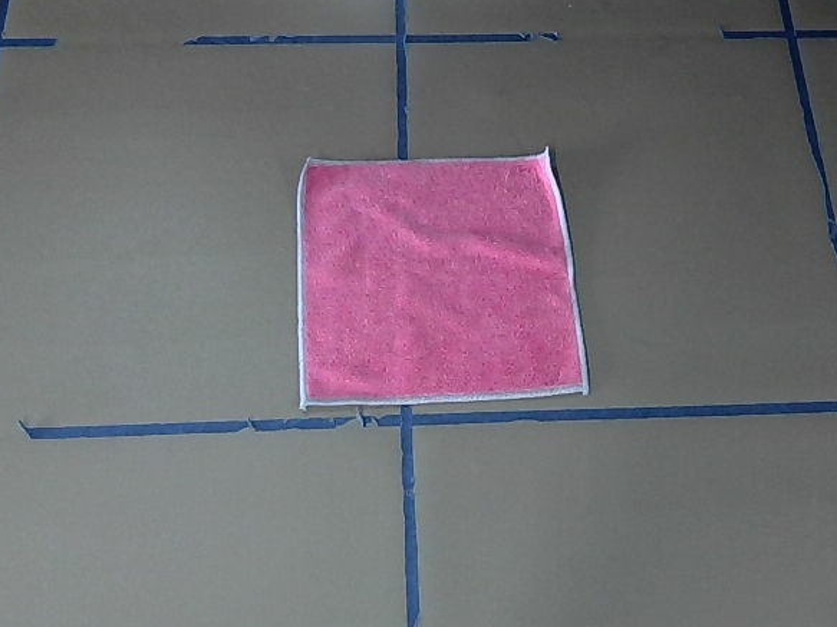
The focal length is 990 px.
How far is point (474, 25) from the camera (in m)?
1.006
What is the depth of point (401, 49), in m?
0.988
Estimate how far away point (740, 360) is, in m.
0.869
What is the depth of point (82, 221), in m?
0.891
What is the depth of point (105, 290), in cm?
87.3
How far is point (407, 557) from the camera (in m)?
0.785
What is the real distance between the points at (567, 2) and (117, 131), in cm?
46.6
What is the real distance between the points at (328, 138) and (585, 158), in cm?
24.6
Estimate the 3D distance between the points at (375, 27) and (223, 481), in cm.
47.6
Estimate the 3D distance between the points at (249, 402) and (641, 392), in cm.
33.3
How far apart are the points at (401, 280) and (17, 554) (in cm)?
37.9
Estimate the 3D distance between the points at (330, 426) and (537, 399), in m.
0.175
